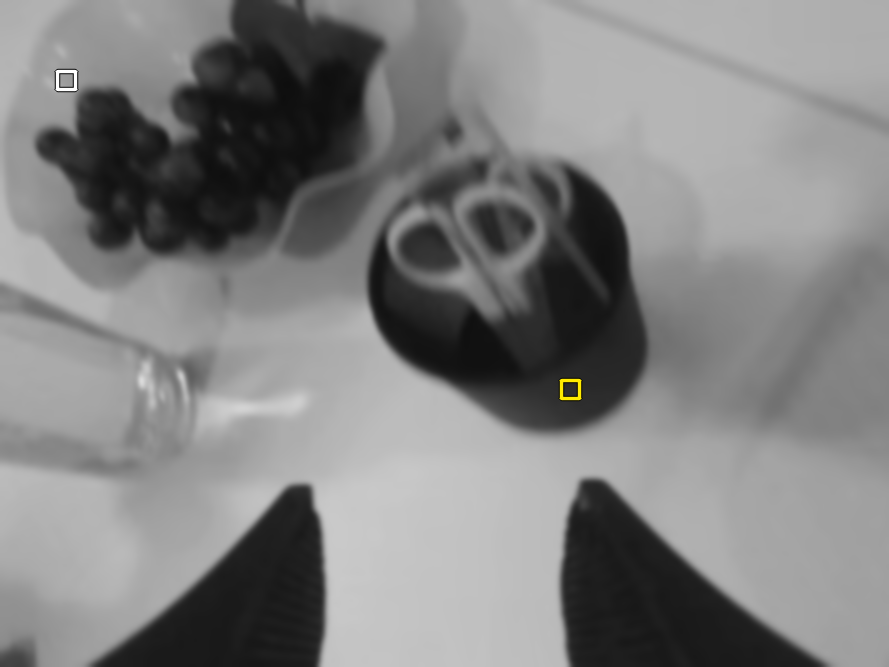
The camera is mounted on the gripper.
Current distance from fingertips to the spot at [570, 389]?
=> 15.4 cm
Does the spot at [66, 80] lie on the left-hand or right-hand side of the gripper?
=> left
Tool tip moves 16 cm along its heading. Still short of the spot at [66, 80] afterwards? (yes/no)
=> yes
